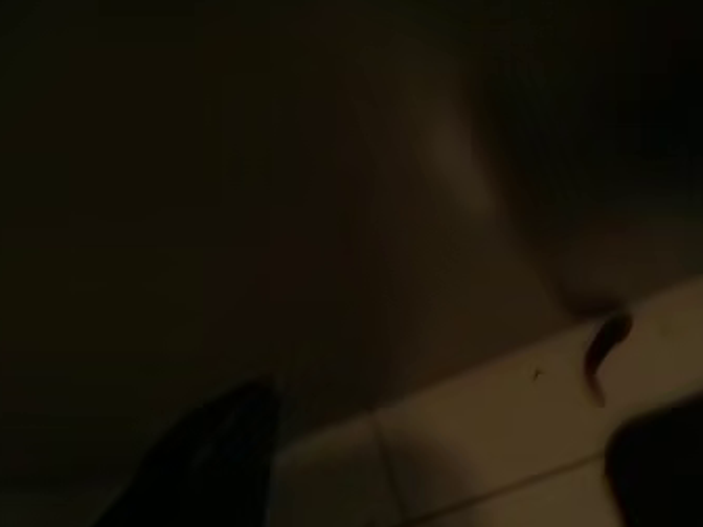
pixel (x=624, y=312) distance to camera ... 60.4cm
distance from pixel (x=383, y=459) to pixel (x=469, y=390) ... 8.8cm
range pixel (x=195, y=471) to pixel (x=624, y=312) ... 56.4cm
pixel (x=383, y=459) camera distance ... 65.8cm
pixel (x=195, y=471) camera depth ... 8.5cm
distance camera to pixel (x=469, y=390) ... 64.1cm
